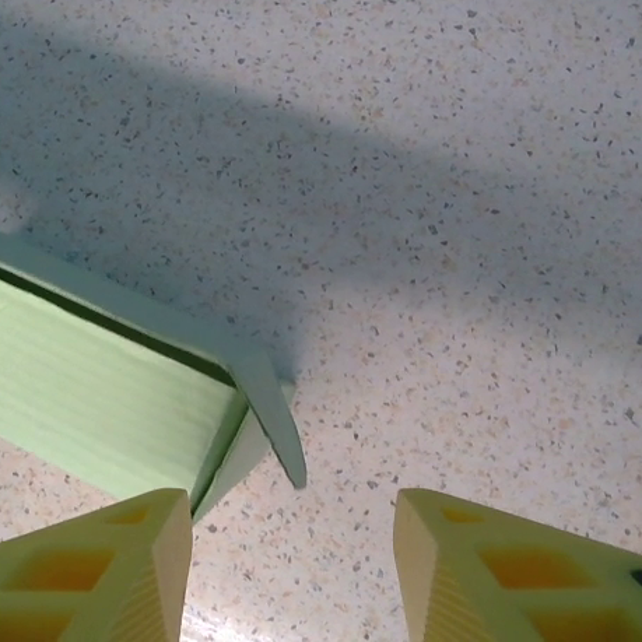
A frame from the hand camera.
Query: I'm aiming for the paper box located at (136, 396): left or right from here?
Result: left
Query: Robot, how far forward along the gripper's pointing direction is the paper box located at (136, 396) from your fingertips? (in mm) Digits only.
Result: 44
